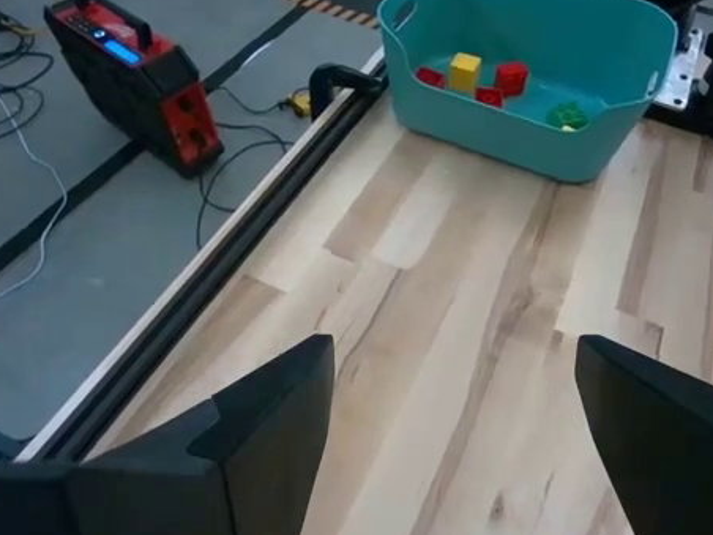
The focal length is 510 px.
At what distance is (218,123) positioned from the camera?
1.857m

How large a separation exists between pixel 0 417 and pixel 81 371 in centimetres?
18.8

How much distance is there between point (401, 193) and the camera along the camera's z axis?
0.514 meters

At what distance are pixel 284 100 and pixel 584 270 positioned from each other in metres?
1.668

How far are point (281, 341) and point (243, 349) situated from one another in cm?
3.0

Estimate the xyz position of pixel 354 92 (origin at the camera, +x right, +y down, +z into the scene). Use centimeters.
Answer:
(-0.1, -19.8, 58.1)

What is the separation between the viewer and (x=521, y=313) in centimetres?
43.0

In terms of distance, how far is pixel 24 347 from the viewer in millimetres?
1397

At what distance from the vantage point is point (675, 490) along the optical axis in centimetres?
6.8

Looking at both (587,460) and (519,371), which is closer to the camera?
(587,460)

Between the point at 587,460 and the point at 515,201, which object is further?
the point at 515,201

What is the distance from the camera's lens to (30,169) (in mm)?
1763

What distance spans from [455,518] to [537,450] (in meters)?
0.078

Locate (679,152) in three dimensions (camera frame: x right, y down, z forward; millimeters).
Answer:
(364, -130, 538)

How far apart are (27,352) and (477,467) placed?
137.9cm

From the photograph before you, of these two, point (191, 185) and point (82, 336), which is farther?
point (191, 185)

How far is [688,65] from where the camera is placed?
0.588 metres

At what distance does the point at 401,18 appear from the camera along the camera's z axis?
0.539 m

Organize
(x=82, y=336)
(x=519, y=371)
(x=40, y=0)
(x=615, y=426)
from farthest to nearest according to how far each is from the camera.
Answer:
(x=40, y=0)
(x=82, y=336)
(x=519, y=371)
(x=615, y=426)

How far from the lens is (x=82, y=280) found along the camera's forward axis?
1.505 meters

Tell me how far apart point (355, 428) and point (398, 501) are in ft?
0.196

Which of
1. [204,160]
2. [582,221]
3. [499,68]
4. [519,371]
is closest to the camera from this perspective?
[519,371]

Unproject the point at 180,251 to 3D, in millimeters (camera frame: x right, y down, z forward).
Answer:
(-505, -46, 1545)
